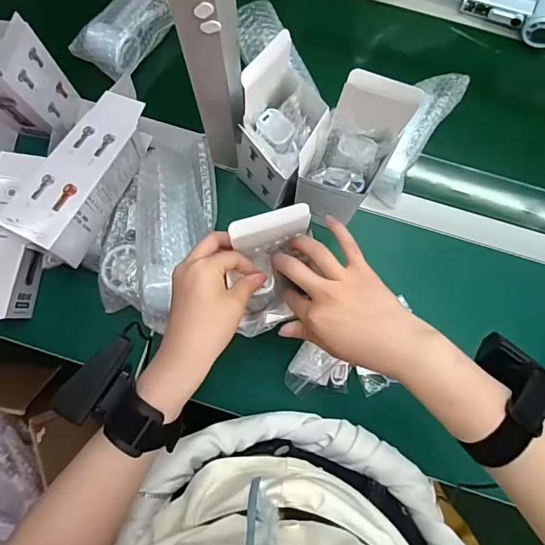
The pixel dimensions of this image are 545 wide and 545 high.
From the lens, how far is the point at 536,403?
0.322 metres

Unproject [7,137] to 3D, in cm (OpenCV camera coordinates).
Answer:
(-36.2, -18.7, 56.5)

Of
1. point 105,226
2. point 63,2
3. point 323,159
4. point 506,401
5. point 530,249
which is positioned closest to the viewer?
point 506,401

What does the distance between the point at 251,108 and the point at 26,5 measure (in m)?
0.918

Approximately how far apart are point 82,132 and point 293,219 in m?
0.288

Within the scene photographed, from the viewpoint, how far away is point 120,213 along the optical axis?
52.0 cm

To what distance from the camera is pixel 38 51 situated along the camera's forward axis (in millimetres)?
466

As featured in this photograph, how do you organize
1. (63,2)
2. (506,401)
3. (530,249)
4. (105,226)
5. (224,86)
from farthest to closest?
1. (63,2)
2. (530,249)
3. (105,226)
4. (224,86)
5. (506,401)

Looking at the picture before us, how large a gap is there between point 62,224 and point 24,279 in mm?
129

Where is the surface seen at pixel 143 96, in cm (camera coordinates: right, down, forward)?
(-20.4, -28.0, 64.3)

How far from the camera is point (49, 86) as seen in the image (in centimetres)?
51.0

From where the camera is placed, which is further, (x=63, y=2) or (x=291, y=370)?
(x=63, y=2)

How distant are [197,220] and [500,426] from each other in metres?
0.346

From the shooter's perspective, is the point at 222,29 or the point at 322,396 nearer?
the point at 222,29

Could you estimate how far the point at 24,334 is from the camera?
0.554 metres

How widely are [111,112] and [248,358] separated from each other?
0.368 m

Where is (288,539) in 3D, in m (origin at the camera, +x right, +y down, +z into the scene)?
(0.010, 0.169, 0.310)

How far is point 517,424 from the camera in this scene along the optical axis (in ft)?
1.044

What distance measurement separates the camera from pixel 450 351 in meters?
0.335

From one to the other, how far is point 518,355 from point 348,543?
0.604ft

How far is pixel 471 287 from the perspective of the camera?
684 millimetres

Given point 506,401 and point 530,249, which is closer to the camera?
point 506,401

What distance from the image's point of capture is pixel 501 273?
65.4 cm
